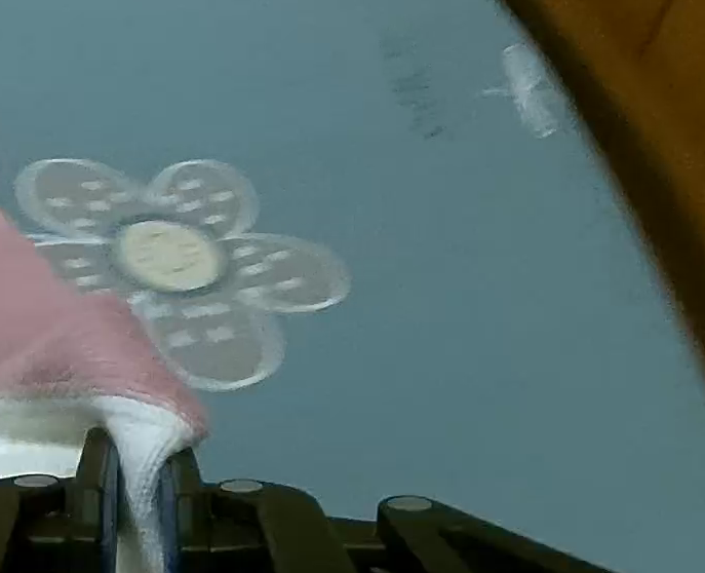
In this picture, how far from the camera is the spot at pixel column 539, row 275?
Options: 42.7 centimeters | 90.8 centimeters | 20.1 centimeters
42.7 centimeters
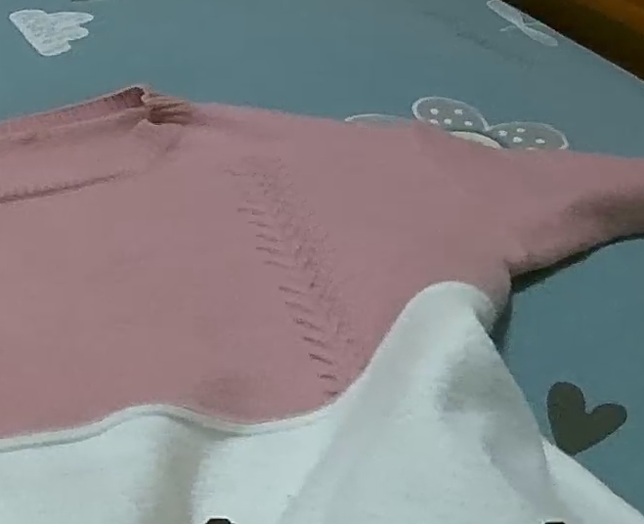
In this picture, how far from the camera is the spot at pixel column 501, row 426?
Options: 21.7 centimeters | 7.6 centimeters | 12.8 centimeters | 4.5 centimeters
21.7 centimeters
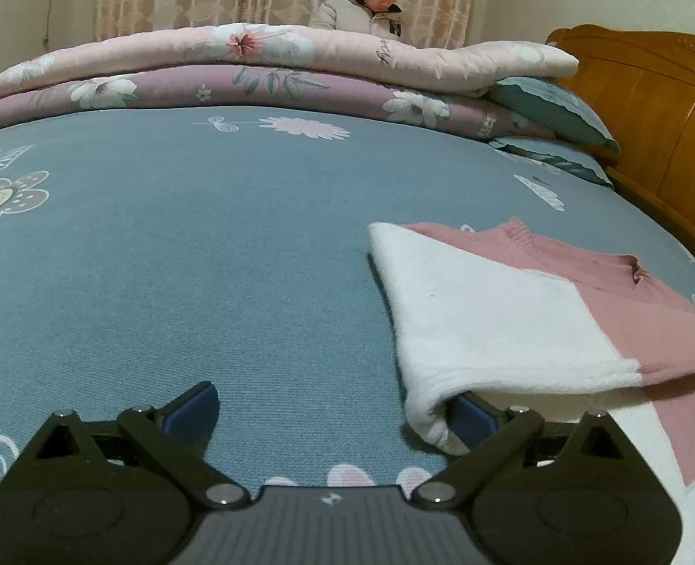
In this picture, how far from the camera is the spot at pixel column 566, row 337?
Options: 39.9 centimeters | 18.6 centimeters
18.6 centimeters
